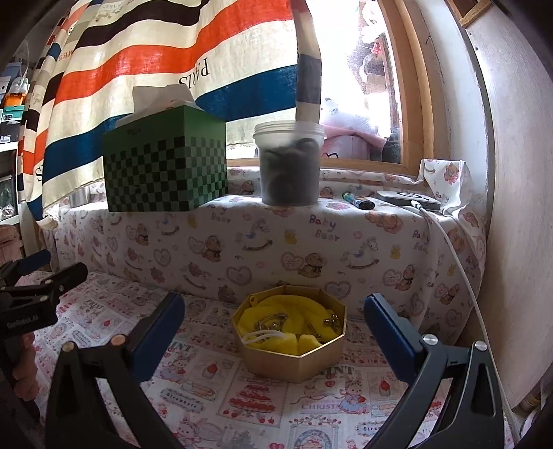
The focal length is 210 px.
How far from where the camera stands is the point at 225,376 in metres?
0.167

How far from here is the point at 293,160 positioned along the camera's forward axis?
0.240 metres

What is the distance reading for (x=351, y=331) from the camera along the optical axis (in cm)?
23.1

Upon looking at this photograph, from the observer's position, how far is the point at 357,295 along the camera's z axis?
0.842ft

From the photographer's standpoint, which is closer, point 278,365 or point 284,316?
point 278,365

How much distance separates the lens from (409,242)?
221 millimetres

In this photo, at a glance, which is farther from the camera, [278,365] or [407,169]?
[407,169]

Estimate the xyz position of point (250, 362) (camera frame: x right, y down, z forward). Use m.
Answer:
(-0.023, 0.122, 0.172)

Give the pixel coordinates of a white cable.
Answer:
[463,273]

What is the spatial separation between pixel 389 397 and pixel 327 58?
58.2 cm

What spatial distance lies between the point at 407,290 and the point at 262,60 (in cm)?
36.8

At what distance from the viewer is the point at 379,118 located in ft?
1.194

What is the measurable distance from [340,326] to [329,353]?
3.9 cm

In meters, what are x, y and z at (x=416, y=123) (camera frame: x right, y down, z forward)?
(0.275, -0.212, 0.302)

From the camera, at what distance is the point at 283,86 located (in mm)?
234

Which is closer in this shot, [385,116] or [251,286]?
[251,286]

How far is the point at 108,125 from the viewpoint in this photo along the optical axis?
242mm

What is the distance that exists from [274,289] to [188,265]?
0.432 feet

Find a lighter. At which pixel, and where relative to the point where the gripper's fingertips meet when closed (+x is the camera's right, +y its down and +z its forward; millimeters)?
(358, 200), offset (102, -76, 118)
